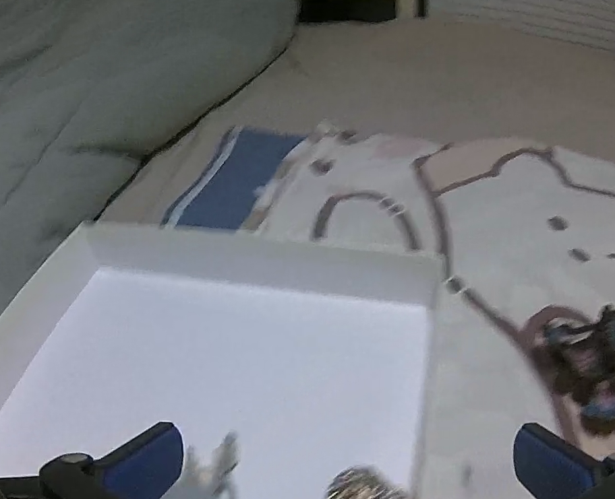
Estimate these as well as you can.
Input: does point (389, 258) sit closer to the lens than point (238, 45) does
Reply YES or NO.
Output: YES
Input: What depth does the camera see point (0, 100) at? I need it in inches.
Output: Around 19.5 in.
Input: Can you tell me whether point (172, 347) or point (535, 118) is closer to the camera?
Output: Point (172, 347) is closer.
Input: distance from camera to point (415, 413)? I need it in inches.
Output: About 11.6 in from the camera.
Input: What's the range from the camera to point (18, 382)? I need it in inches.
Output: Approximately 13.2 in.
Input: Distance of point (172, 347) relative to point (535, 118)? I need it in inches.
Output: I get 22.2 in.
